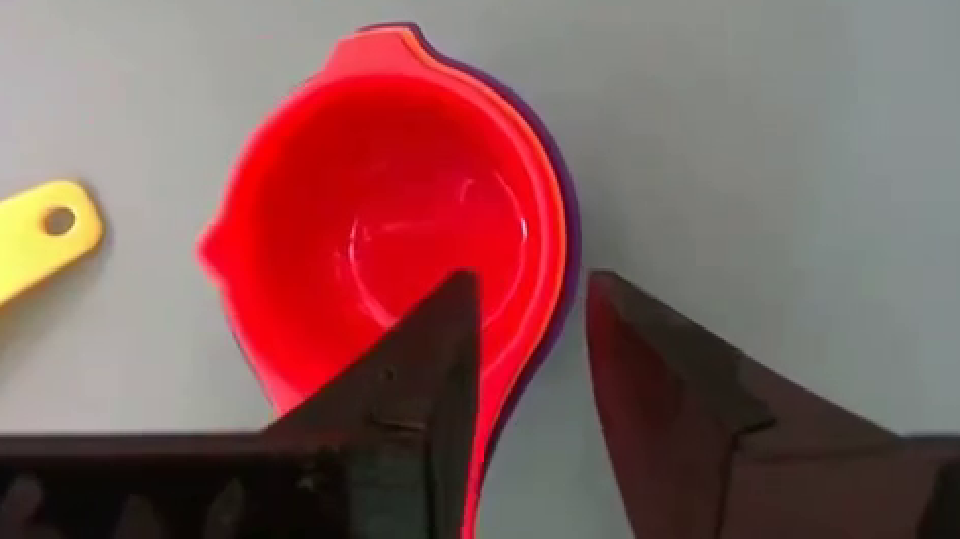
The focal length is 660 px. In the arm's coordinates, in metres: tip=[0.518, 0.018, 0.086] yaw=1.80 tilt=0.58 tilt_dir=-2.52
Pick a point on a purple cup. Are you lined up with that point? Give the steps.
Purple cup: at (572, 228)
Going straight down, the gripper lands at: (550, 299)
Gap right in the picture ~ 0.004 m
Gap up in the picture ~ 0.014 m
Picture right, in the arm's axes = (cos(yaw), sin(yaw)) = (cos(1.80), sin(1.80)) = (-0.227, 0.974)
Picture up, in the arm's axes = (-sin(yaw), cos(yaw)) = (-0.974, -0.227)
Move = gap right * picture right + gap up * picture up = 0.004 * (-0.227, 0.974) + 0.014 * (-0.974, -0.227) = (-0.015, 0.001) m
Goal = tip + move = (0.518, 0.018) + (-0.015, 0.001) = (0.503, 0.019) m
Distance to move = sqrt((-0.015)**2 + 0.001**2) = 0.015 m
Lined up (within 0.02 m)? 0.015 < 0.02, so yes
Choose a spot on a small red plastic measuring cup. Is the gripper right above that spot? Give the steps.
Small red plastic measuring cup: at (377, 228)
Going straight down, the gripper lands at: (550, 299)
Gap right in the picture ~ -0.048 m
Gap up in the picture ~ 0.018 m
Picture right, in the arm's axes = (cos(yaw), sin(yaw)) = (cos(1.80), sin(1.80)) = (-0.227, 0.974)
Picture up, in the arm's axes = (-sin(yaw), cos(yaw)) = (-0.974, -0.227)
Move = gap right * picture right + gap up * picture up = -0.048 * (-0.227, 0.974) + 0.018 * (-0.974, -0.227) = (-0.007, -0.051) m
Goal = tip + move = (0.518, 0.018) + (-0.007, -0.051) = (0.511, -0.033) m
Distance to move = sqrt((-0.007)**2 + (-0.051)**2) = 0.051 m
Lined up (within 0.02 m)? 0.051 >= 0.02, so no
